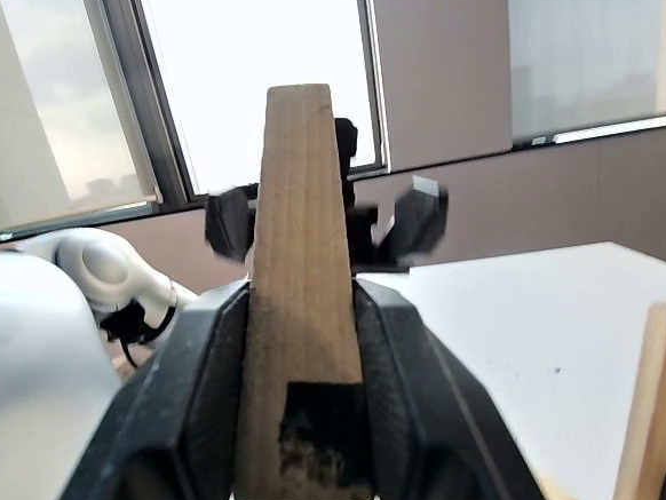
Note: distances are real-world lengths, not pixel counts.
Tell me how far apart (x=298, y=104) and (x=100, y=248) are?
0.851ft

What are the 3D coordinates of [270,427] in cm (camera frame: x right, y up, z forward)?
(-1.4, -3.9, 7.3)

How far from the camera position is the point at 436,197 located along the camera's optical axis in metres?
0.17

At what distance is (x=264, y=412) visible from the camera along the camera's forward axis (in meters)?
0.07

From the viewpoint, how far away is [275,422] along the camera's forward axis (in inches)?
2.91

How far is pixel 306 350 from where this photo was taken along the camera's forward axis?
0.276 feet

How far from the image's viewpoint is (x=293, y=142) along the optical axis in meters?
0.14

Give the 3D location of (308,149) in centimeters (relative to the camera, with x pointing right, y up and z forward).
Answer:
(-1.0, 3.9, 13.7)

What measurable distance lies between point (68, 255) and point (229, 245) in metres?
0.21

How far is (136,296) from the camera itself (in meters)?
0.34

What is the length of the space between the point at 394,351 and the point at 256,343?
1.47 inches

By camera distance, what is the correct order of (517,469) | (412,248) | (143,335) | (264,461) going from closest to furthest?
(517,469), (264,461), (412,248), (143,335)

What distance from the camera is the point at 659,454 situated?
0.601 ft

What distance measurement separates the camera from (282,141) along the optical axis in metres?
0.14

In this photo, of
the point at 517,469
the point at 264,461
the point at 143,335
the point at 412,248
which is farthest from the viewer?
the point at 143,335

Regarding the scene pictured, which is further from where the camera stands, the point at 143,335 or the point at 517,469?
the point at 143,335

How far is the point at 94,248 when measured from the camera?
0.30m

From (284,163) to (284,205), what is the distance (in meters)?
0.02

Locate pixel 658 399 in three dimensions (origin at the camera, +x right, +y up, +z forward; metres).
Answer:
(0.168, -0.077, 0.181)

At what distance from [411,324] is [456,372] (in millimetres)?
13

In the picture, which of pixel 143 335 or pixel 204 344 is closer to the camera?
pixel 204 344

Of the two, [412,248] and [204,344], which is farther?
[412,248]

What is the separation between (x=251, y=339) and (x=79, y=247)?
0.29 metres
